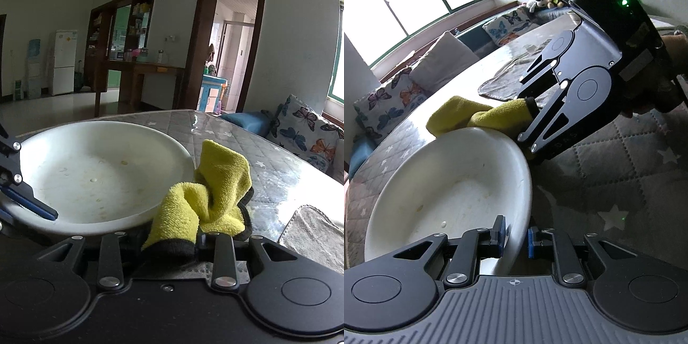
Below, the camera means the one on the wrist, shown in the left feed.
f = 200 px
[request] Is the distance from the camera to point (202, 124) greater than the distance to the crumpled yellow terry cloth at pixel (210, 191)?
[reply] yes
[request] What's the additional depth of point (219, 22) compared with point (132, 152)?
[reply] Depth difference is 2.705 m.
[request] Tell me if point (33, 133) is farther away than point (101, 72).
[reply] no
